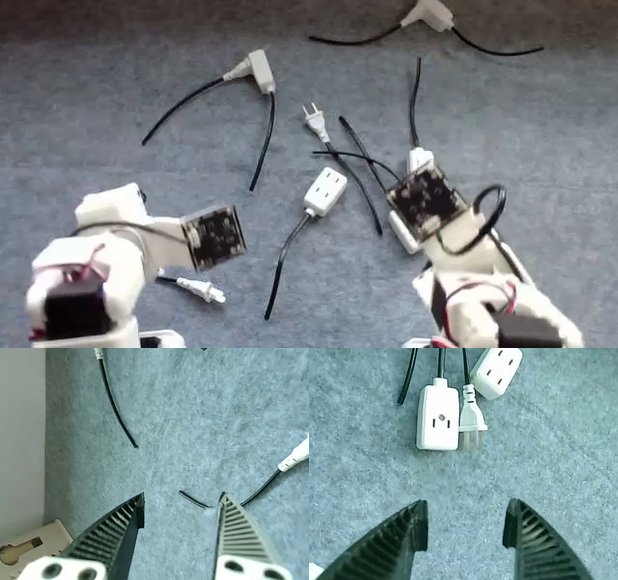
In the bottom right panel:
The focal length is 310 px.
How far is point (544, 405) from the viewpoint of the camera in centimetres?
30.0

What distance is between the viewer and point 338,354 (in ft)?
0.755

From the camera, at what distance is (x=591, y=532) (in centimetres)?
32.3

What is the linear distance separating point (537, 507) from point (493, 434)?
8.2 cm

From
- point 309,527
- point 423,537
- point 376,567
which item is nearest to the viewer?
point 376,567

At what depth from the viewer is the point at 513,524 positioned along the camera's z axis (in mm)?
118

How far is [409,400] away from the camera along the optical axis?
252 millimetres

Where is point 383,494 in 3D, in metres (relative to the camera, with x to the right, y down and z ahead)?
(-0.062, 0.024, 0.245)

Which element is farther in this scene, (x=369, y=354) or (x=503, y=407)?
(x=503, y=407)

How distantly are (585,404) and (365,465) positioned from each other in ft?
0.724

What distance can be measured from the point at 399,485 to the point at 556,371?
0.606 ft

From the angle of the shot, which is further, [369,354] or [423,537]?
[369,354]

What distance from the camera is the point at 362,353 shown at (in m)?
0.237

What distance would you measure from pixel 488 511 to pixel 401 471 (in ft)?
0.281

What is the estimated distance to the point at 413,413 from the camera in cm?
25.3

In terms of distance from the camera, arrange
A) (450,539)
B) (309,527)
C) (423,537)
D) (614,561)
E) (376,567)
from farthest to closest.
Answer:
1. (614,561)
2. (450,539)
3. (309,527)
4. (423,537)
5. (376,567)

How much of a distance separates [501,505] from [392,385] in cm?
14.1

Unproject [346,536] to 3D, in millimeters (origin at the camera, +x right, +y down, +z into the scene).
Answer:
(-87, 54, 234)

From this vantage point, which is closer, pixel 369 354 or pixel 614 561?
pixel 369 354

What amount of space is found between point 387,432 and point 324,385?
57mm

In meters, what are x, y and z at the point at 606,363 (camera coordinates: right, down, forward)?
(0.147, -0.104, 0.325)

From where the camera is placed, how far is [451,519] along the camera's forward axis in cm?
26.7

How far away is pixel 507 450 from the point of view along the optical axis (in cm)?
28.7
